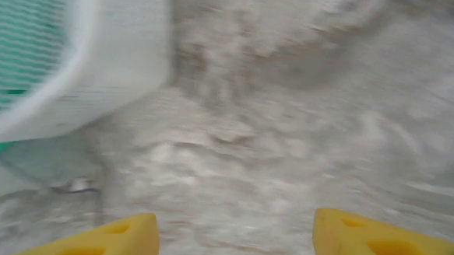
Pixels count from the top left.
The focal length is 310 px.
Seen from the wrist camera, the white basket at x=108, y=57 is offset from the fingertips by 8.1 cm to the left.
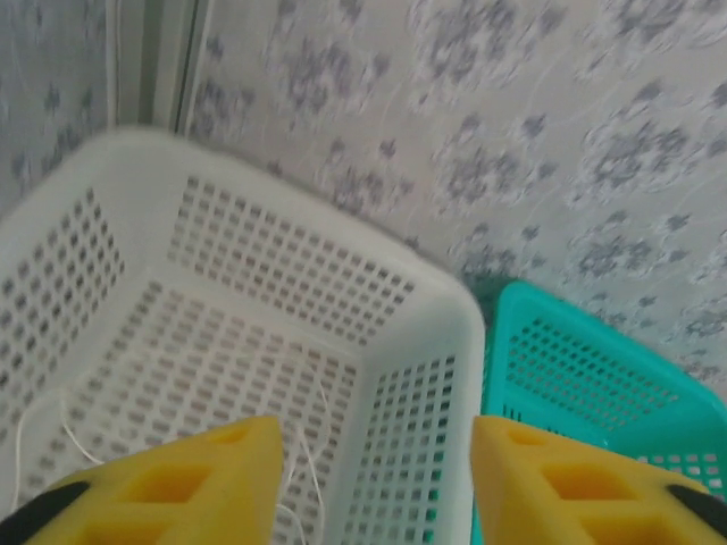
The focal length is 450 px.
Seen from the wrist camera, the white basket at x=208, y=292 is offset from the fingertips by 12.4 cm to the left.
